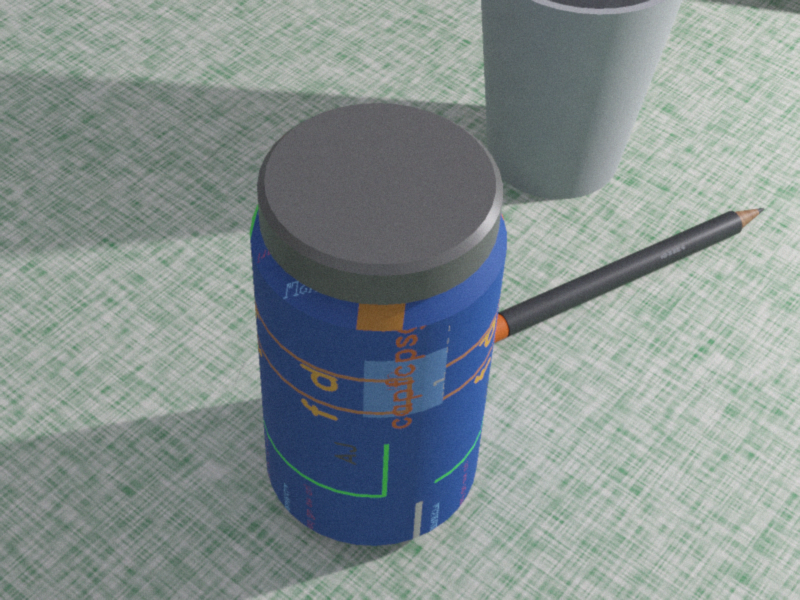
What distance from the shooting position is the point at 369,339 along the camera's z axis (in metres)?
0.342

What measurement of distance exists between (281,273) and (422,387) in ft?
0.164

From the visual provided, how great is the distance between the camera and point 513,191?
53.4 cm

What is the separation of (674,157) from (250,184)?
17.5 centimetres

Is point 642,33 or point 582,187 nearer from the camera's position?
point 642,33

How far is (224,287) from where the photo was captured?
0.495m

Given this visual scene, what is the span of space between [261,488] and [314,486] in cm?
4.2

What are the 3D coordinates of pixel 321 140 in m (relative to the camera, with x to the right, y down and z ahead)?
(-0.021, -0.043, 0.356)

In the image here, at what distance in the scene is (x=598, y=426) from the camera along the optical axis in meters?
0.459

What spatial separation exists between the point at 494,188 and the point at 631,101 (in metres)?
0.169

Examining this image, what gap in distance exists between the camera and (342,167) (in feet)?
1.146

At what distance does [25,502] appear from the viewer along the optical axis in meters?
0.431

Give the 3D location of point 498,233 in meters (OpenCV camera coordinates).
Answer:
(0.027, -0.018, 0.360)

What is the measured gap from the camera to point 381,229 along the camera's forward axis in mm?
335

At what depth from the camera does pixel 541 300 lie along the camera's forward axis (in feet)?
1.586

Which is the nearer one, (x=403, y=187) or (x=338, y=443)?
(x=403, y=187)

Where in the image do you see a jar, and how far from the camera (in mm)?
(376,317), 339 mm

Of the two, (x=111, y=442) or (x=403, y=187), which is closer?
(x=403, y=187)
